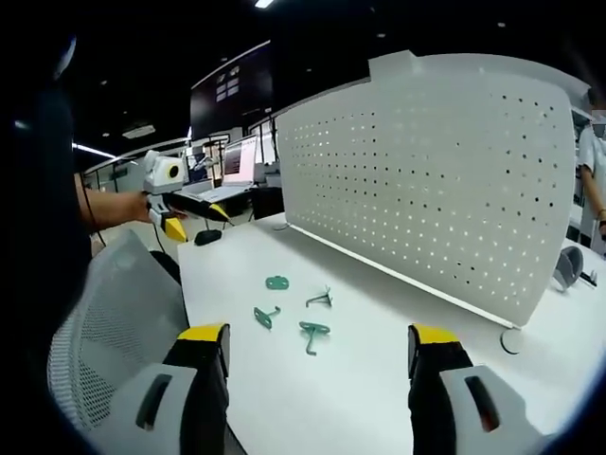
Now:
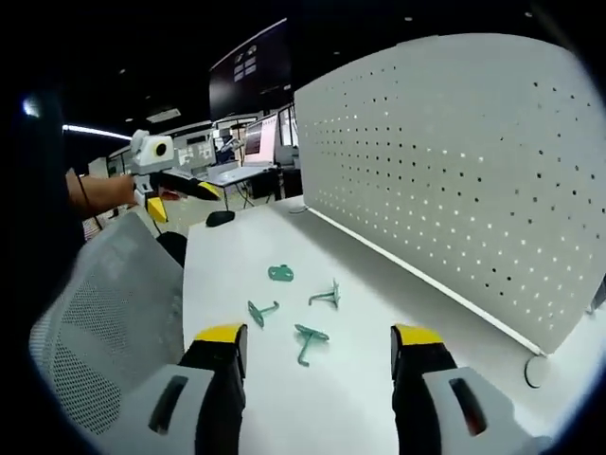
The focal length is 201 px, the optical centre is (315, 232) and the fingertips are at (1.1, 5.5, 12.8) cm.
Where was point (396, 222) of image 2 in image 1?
[373, 232]
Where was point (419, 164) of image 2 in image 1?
[393, 182]
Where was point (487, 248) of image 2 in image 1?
[451, 247]
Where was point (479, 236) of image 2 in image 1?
[443, 238]
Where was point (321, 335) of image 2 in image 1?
[324, 328]
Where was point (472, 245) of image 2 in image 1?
[439, 246]
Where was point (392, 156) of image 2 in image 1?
[368, 177]
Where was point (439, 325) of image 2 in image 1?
[419, 314]
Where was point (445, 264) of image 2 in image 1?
[417, 264]
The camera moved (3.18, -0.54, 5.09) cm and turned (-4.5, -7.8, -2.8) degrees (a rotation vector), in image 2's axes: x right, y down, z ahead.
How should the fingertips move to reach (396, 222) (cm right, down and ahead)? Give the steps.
Same point in image 1: (373, 232)
Lens distortion: small
Without the rotation = (373, 232) rotated by (4.5, 7.8, 2.8) degrees = (405, 219)
Parallax in x = 405 - 396 = 9 px, too small to triangulate
Depth ~ 32.3 cm
Right of the camera ~ 13.8 cm
Down from the camera ~ -1.7 cm
Offset = (right, down, depth) - fingertips = (13.8, -1.7, 32.3) - (1.1, 5.5, 12.8) = (12.7, -7.2, 19.5) cm
Between the fingers? no
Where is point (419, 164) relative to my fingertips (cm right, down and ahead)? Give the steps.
Same point in image 1: (393, 182)
Lens distortion: too large to triangulate
Depth ~ 24.5 cm
Right of the camera ~ 14.8 cm
Down from the camera ~ -9.6 cm
Offset = (right, down, depth) - fingertips = (14.8, -9.6, 24.5) - (1.1, 5.5, 12.8) = (13.7, -15.1, 11.7) cm
Between the fingers? no
